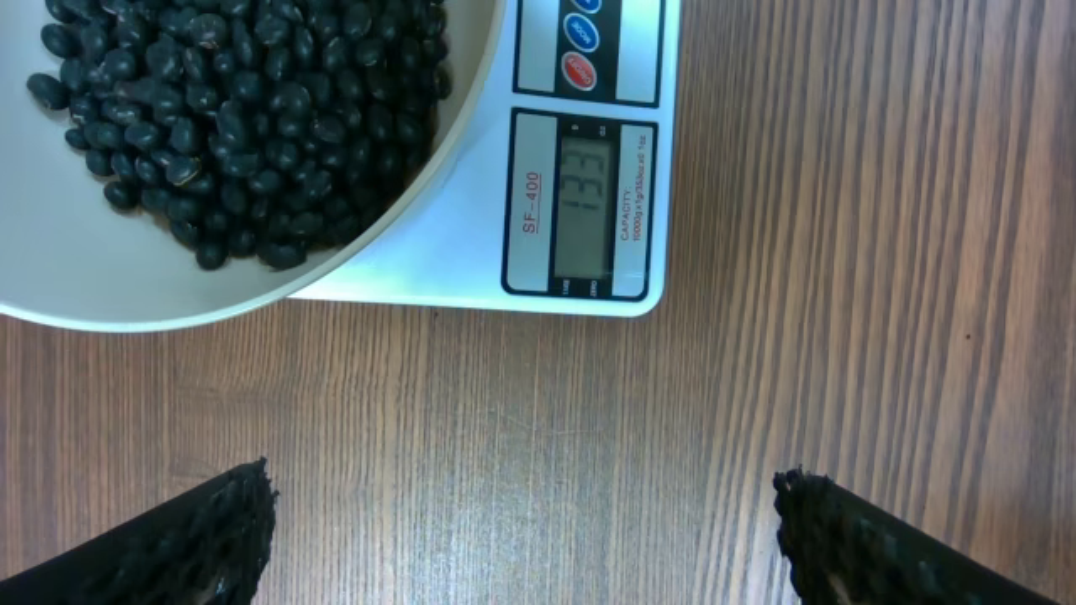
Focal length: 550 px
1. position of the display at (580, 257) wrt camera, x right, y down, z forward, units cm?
(1.5, -1.7, 20.3)
